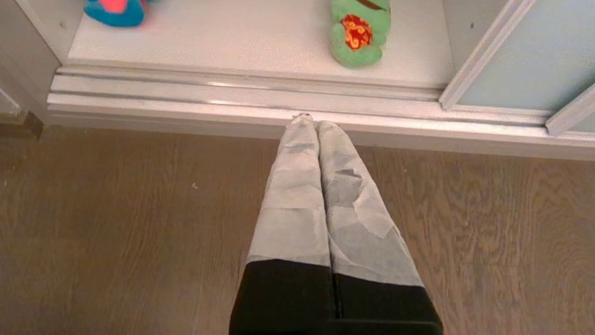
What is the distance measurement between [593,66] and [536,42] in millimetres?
126

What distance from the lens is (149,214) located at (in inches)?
27.35

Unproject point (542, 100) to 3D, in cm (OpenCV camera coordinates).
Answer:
(43.6, -12.0, 71.3)

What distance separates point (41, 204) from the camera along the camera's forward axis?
684 mm

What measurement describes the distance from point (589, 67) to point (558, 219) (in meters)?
0.289

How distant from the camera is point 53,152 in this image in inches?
28.44

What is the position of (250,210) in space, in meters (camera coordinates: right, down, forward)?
(-0.087, 0.078, 0.712)

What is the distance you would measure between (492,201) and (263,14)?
579 millimetres

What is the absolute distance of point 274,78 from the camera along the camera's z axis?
74.3 cm

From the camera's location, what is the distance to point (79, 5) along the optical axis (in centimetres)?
74.7

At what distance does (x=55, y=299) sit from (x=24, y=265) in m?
0.086

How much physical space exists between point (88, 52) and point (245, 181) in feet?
1.280

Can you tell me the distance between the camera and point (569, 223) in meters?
0.762

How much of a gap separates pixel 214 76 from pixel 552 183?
27.11 inches

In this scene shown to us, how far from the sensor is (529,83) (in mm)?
670

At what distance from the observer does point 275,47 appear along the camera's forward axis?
76.2 centimetres

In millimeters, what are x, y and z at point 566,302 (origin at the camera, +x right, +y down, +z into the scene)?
(463, 233, 705)

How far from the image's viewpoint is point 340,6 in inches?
28.46
